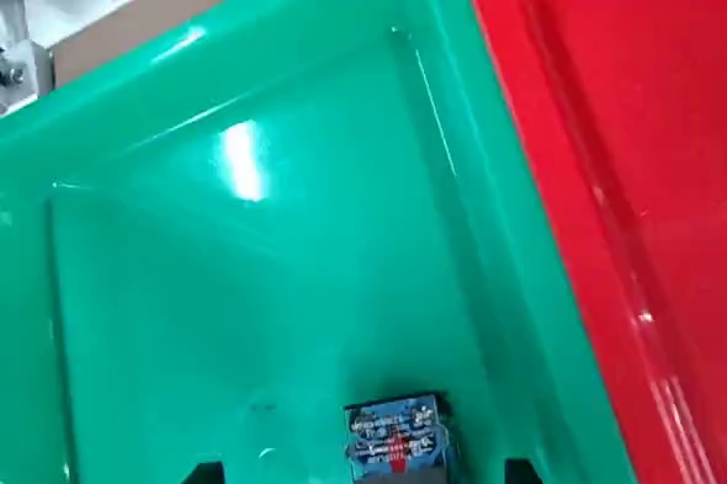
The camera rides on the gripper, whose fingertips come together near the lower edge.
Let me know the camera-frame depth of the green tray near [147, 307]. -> Approximately 9 inches.
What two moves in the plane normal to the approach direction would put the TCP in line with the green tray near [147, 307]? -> Left by 4 inches / up by 2 inches.
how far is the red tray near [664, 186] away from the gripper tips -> Approximately 6 inches.
